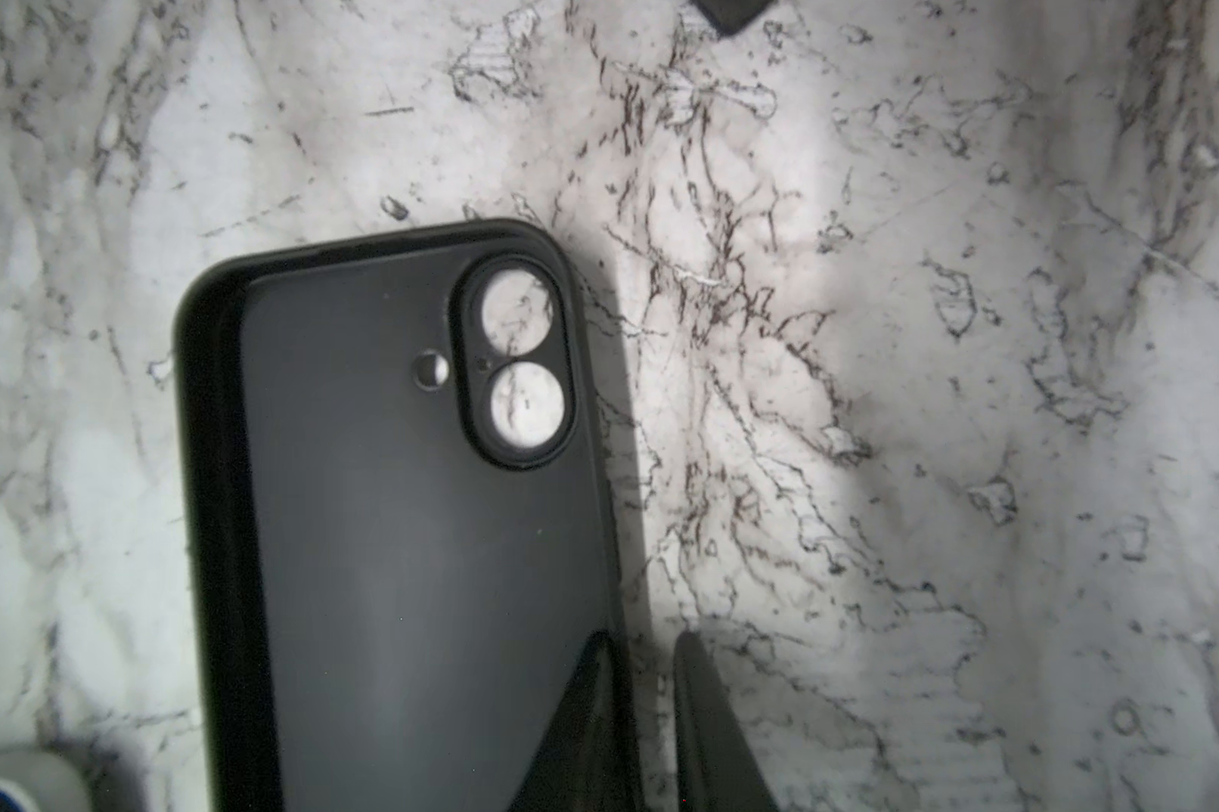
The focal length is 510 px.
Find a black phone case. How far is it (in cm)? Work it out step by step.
Location: (404, 556)
Edge pixels: (193, 570), (612, 526)
Span in the image = √((612 - 193)² + (570 - 526)²) = 421 px
Actual span ≈ 7.8 cm
Depth = focal length × actual span / span in the image = 510 × 7.8 / 421 = 9.4 cm
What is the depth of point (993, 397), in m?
0.105
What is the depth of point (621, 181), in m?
0.108
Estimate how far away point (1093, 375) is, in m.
0.106
